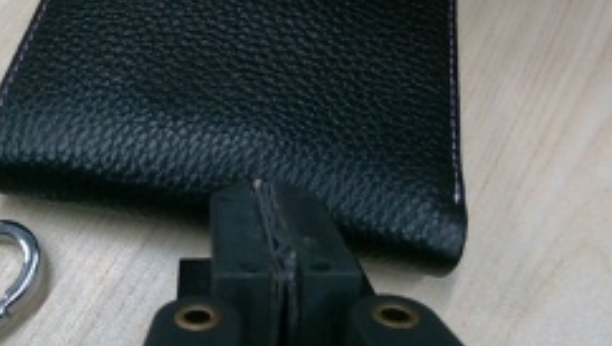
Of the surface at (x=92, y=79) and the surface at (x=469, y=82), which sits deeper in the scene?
The surface at (x=469, y=82)
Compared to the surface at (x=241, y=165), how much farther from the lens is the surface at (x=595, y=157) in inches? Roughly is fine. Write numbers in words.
One inch
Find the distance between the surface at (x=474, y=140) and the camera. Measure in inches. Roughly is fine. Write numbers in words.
Five inches
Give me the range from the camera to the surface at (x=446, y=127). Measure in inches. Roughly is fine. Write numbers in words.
Five inches
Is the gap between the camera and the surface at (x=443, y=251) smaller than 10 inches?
Yes
